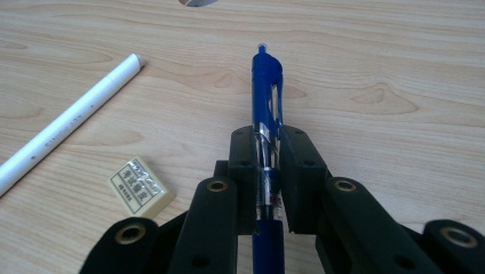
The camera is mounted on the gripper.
(1) Estimate the physical length of the small eraser from the picture. Tell me briefly.
Solution: around 0.032 m
(2) which is deeper the small eraser or the blue pen at (267, 103)
Tell me briefly.
Solution: Probably the small eraser.
